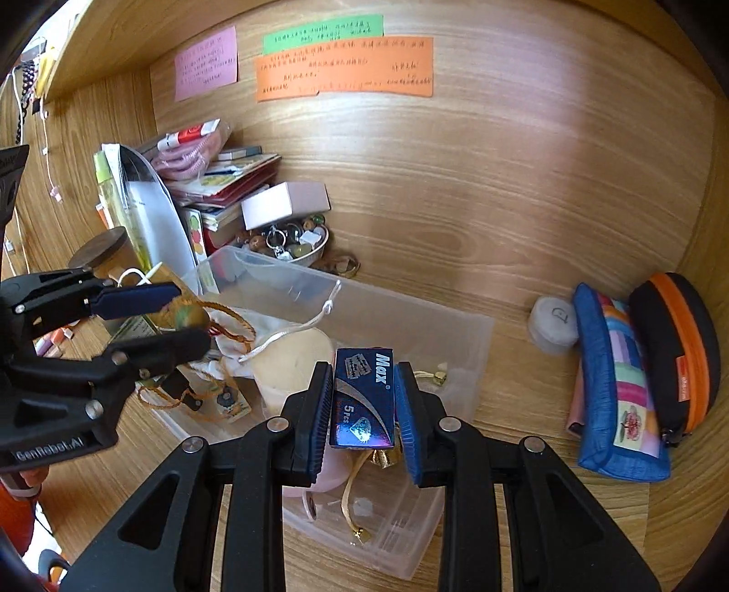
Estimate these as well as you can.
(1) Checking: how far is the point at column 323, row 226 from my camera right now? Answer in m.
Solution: 0.319 meters
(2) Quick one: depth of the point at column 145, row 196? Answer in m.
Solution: 0.262 meters
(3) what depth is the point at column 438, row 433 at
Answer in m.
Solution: 0.075 meters
